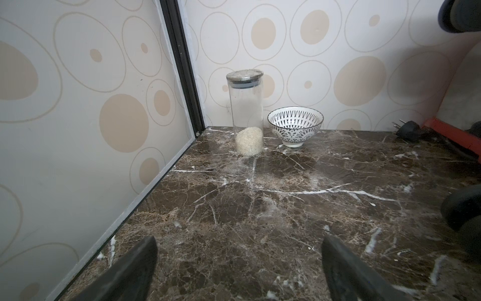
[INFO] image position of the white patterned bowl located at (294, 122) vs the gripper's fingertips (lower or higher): higher
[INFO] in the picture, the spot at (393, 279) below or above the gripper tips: below
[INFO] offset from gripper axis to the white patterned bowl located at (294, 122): right 13.7 centimetres, down 4.2 centimetres
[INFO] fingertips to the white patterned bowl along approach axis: 33.3 centimetres
